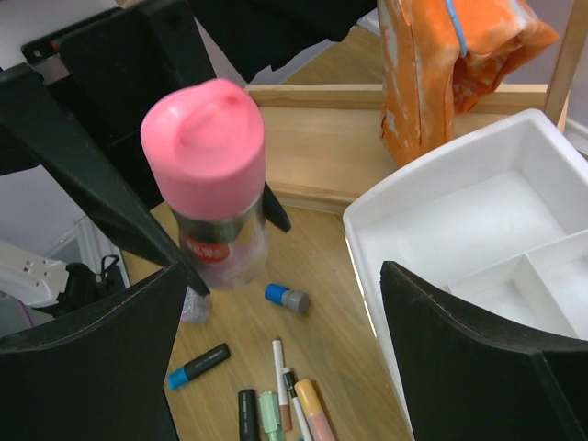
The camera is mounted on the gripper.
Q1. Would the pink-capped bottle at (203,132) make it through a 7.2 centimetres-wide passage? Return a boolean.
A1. True

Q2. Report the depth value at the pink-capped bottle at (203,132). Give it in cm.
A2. 11.5 centimetres

